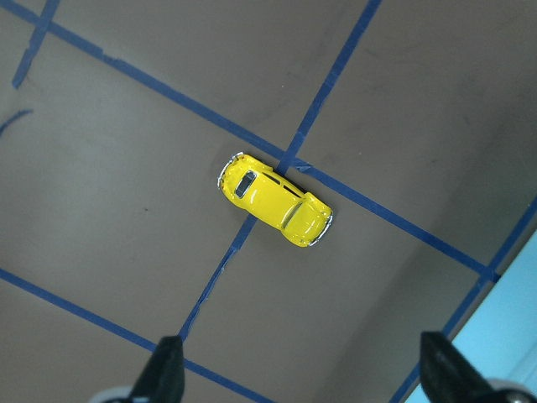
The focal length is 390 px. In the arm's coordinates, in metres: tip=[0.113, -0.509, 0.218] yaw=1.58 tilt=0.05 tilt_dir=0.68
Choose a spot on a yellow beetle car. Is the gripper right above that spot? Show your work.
Yellow beetle car: pixel (248, 182)
Where the gripper would land: (276, 231)
Error right in the picture ≈ -0.023 m
Error up in the picture ≈ 0.046 m
Picture right, in the arm's axes = (cos(yaw), sin(yaw)) = (cos(1.58), sin(1.58)) = (-0.009, 1.000)
Picture up, in the arm's axes = (-sin(yaw), cos(yaw)) = (-1.000, -0.009)
Move = error right × picture right + error up × picture up = -0.023 × (-0.009, 1.000) + 0.046 × (-1.000, -0.009) = (-0.046, -0.023) m
Goal = tip + move = (0.113, -0.509) + (-0.046, -0.023) = (0.067, -0.532) m
Distance to move = √((-0.046)² + (-0.023)²) = 0.051 m
Lined up (within 0.02 m)? 0.051 ≥ 0.02, so no
